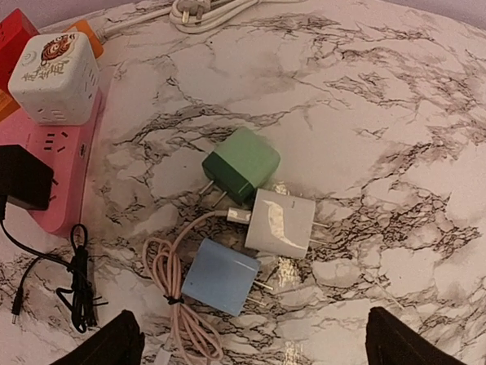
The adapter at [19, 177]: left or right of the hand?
left

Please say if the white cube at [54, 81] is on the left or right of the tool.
left

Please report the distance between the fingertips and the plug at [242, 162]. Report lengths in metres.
~0.123 m

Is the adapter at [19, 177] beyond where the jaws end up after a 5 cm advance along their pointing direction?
yes

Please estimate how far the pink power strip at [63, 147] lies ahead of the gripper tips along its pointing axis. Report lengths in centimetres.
~12.4 cm

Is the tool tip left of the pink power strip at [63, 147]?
no

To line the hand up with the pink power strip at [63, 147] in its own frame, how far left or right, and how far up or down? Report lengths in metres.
left 0.156 m, up 0.036 m

